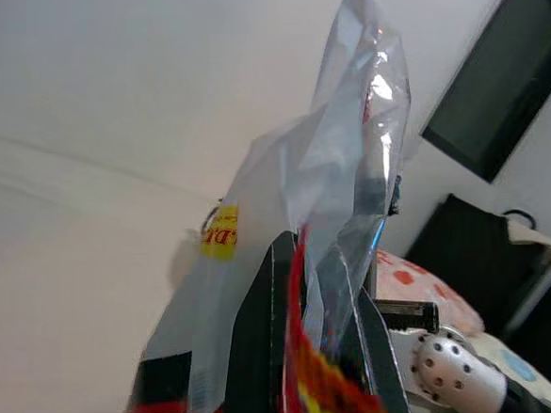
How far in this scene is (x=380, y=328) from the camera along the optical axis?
2.82 inches

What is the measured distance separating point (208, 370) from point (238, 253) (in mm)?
38

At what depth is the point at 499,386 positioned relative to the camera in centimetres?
28.7

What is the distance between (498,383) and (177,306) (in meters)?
0.28

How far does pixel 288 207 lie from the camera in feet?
0.35

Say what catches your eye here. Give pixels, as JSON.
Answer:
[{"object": "bag", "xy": [343, 162]}]

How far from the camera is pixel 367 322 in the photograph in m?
0.07

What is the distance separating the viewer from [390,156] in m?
0.10

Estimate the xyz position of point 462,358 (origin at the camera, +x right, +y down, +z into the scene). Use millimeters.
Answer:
(140, 114, 289)

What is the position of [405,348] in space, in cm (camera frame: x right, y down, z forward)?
(9.8, 10.7, 29.1)

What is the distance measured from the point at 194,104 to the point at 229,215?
72.3 centimetres

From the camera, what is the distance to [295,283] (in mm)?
75

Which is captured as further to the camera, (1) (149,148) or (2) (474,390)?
(1) (149,148)

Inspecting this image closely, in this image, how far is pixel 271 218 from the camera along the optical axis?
0.11 m

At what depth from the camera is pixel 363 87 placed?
0.11 m

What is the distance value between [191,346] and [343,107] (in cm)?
7.8

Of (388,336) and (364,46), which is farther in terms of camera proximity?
(364,46)

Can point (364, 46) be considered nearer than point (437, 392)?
Yes
